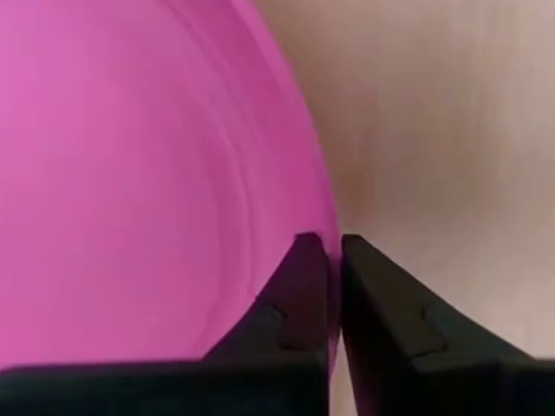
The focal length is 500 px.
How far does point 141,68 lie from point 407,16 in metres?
0.064

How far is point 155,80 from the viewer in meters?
0.121

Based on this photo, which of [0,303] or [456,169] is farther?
[0,303]

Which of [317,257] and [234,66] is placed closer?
[317,257]

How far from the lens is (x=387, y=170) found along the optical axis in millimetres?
117

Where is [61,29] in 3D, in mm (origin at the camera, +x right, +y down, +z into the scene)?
(-54, -44, 122)

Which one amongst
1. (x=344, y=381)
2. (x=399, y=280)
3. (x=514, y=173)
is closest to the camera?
(x=399, y=280)

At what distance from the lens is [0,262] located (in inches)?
5.63

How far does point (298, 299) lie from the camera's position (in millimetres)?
76

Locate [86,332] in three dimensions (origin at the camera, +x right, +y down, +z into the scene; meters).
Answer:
(-0.055, 0.035, 0.143)

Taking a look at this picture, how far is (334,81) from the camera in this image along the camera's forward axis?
113 mm

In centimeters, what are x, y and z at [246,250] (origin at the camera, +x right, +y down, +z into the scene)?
(-0.8, 1.1, 12.7)

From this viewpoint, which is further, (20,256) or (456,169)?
(20,256)

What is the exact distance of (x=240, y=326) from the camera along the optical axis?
0.069 m

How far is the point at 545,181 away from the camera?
108 millimetres

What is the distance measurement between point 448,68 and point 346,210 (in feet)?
0.133

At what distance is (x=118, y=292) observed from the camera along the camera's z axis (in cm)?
13.7

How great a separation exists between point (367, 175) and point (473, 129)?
2.6 cm

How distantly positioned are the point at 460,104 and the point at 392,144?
1.7 centimetres

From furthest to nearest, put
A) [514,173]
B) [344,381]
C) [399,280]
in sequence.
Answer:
[344,381], [514,173], [399,280]

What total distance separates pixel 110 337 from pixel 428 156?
3.90 inches

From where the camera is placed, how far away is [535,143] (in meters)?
0.107

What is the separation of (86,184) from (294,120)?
58mm
